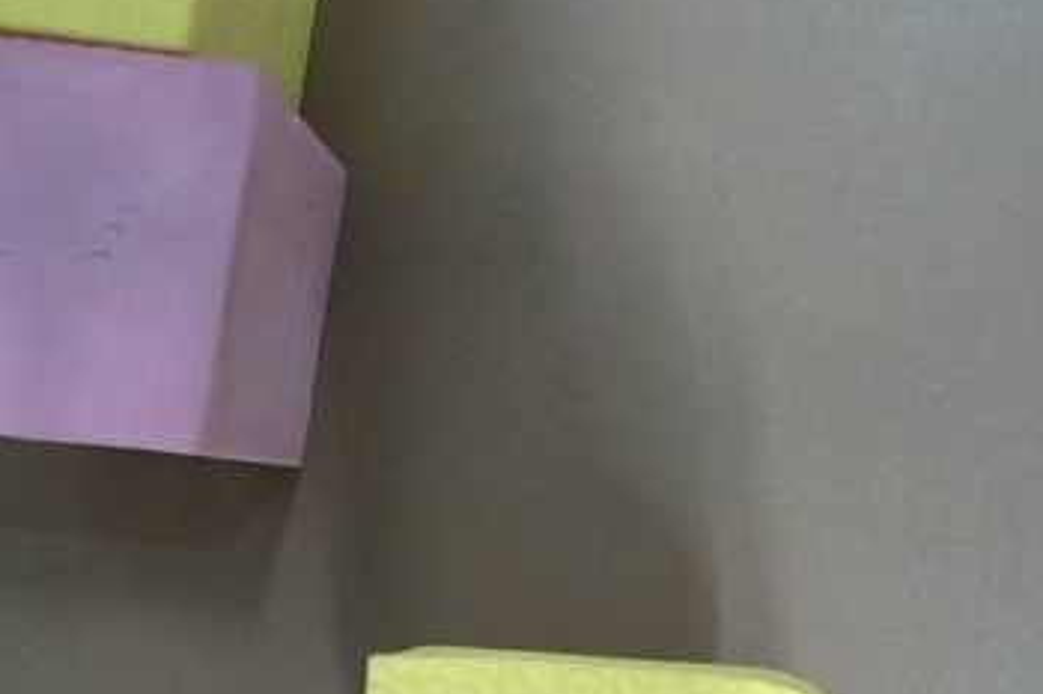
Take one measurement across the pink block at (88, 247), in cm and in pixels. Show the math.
True span ≈ 6.1 cm
Endpoints: (65, 440), (112, 49)
Apparent span = √((112 - 65)² + (440 - 49)²) = 394 px
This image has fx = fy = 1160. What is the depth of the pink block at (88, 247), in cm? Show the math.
Depth = focal length · true span / apparent span = 1160 · 6.1 / 394 = 18.0 cm
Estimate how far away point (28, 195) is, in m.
0.177
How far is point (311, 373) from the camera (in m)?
0.231
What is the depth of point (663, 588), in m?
0.227
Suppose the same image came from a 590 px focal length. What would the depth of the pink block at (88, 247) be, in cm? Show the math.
Depth = focal length · true span / apparent span = 590 · 6.1 / 394 = 9.1 cm
